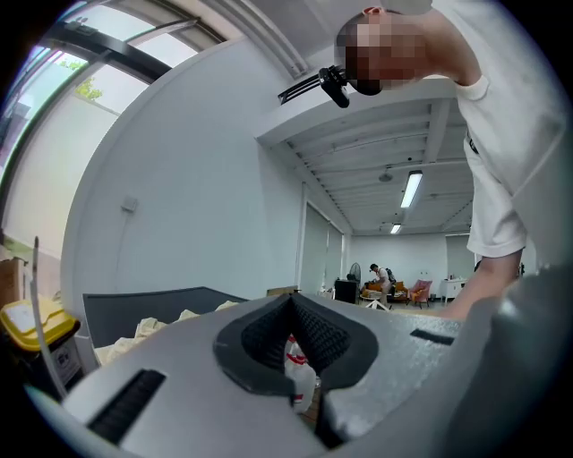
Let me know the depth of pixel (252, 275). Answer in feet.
The camera is 4.4 ft from pixel (252, 275).
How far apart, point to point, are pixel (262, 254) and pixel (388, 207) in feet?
That's roughly 11.9 ft.
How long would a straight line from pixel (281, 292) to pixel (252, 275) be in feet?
About 1.8 ft, straight-line.
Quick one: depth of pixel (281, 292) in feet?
About 5.4 ft.
